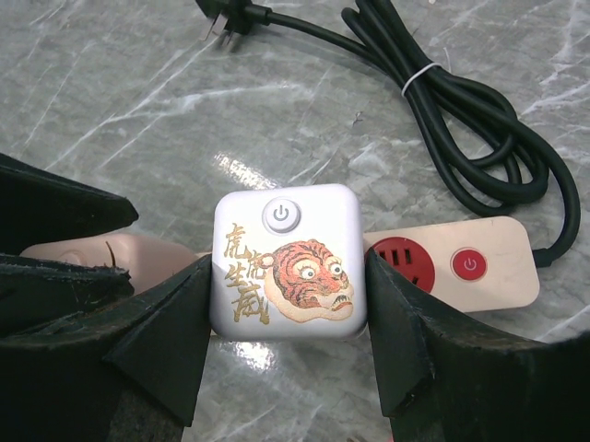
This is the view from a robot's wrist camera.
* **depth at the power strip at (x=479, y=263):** 18 cm.
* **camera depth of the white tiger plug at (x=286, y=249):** 13 cm.
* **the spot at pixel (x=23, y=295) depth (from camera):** 11 cm.
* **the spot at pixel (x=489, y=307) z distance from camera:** 17 cm.
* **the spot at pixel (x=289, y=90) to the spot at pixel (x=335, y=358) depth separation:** 4 cm.
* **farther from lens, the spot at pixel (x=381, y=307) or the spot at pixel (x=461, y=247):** The spot at pixel (x=461, y=247).
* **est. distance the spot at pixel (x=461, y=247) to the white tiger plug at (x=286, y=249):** 10 cm.
